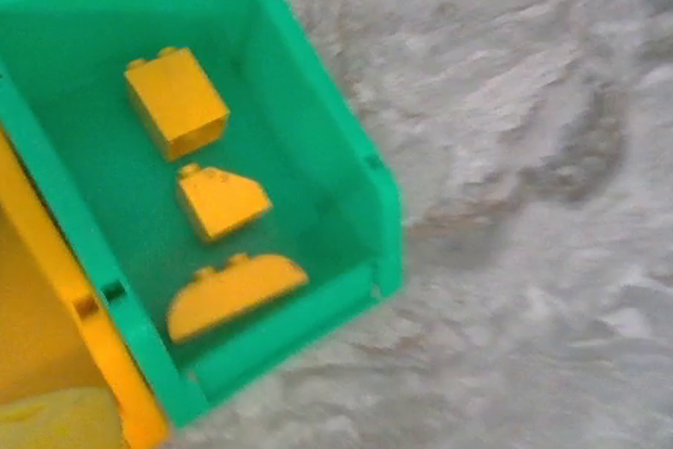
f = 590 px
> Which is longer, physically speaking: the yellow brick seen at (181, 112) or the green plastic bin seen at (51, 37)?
green plastic bin
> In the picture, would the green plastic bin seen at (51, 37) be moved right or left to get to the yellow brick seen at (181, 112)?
right
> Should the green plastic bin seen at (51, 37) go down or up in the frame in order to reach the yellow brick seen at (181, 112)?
down
